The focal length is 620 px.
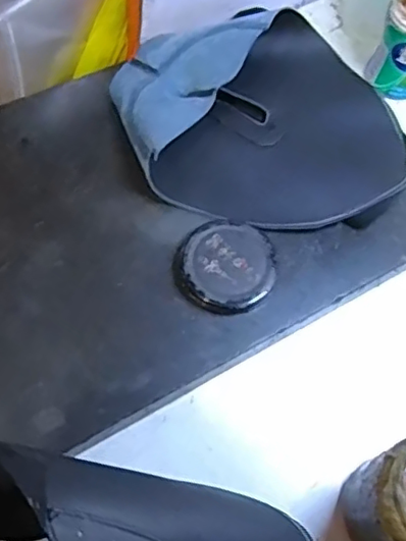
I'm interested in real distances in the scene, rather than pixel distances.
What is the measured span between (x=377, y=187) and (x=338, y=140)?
0.05m

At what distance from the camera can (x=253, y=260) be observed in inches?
16.06

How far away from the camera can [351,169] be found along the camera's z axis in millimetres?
448

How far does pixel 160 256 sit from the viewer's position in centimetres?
41.8

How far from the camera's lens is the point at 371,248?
0.43 meters

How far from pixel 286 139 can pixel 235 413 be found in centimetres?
20.3

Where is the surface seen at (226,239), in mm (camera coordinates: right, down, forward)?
(16, -21, 414)

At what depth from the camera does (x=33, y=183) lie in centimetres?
43.9

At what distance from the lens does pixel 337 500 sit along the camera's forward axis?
0.38 metres

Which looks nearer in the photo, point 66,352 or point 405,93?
point 66,352

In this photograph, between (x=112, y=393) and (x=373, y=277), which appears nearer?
(x=112, y=393)

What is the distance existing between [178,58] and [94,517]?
344 mm

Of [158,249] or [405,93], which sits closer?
[158,249]

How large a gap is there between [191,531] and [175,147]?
263mm

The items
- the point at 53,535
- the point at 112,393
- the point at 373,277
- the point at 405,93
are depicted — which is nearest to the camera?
the point at 53,535

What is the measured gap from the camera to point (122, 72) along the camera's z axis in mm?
470

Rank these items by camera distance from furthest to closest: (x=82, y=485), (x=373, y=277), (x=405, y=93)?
(x=405, y=93) > (x=373, y=277) > (x=82, y=485)

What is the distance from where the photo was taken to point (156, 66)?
1.545 ft

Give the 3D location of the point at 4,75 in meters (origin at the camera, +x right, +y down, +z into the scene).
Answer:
(-0.155, -0.152, 0.476)

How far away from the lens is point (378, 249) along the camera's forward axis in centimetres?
42.8

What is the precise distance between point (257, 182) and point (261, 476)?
198 mm

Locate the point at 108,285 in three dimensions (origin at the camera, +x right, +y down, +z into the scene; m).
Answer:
(-0.062, 0.010, 0.405)

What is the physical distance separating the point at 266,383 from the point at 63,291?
0.485 ft
